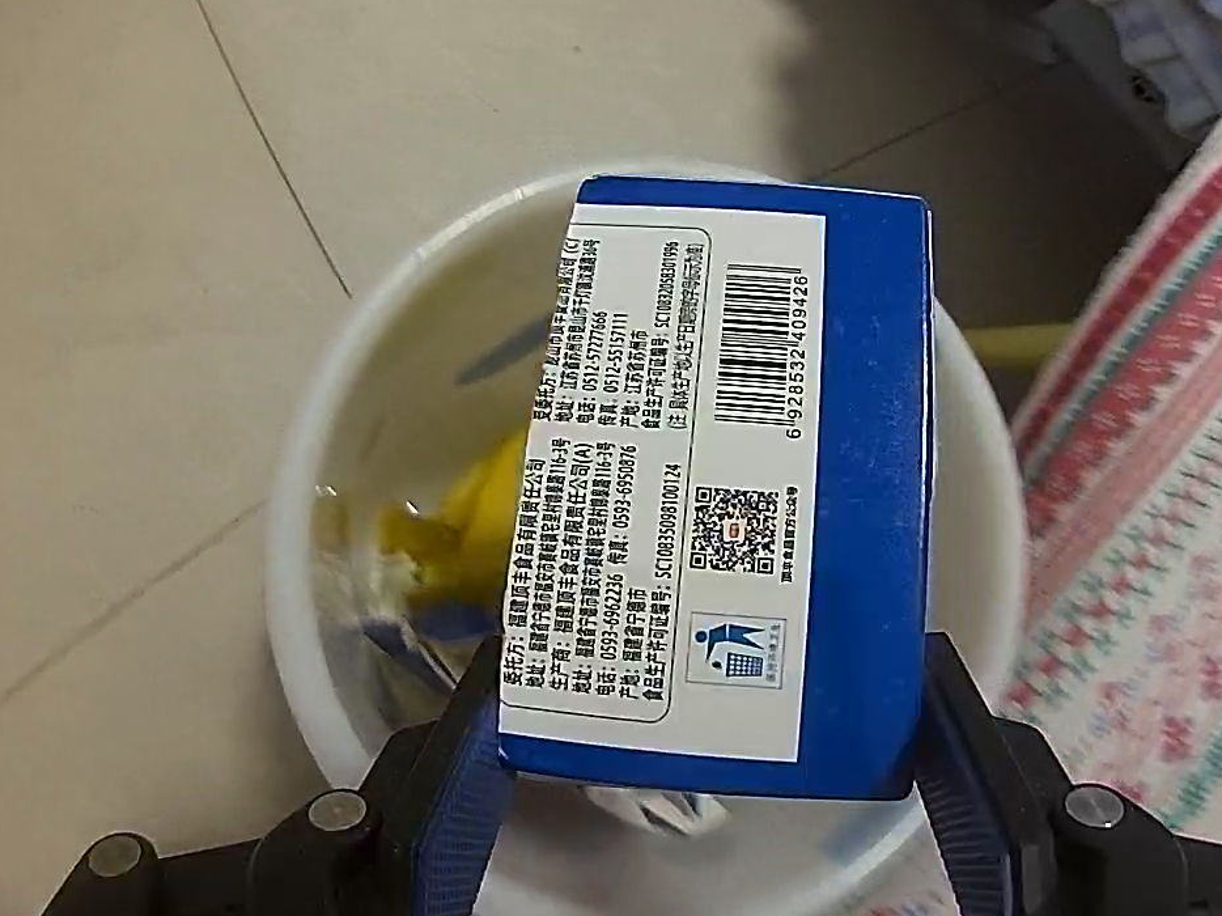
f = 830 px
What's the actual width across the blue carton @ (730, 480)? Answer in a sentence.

The real-world width of the blue carton @ (730, 480) is close to 5 centimetres.

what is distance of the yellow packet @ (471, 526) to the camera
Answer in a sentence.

Seen from the camera, the yellow packet @ (471, 526) lies at a depth of 25 centimetres.

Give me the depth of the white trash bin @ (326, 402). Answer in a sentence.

Measured from the camera, the white trash bin @ (326, 402) is 16 centimetres away.

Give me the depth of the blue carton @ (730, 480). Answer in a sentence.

The distance between the lens and the blue carton @ (730, 480) is 10 centimetres.

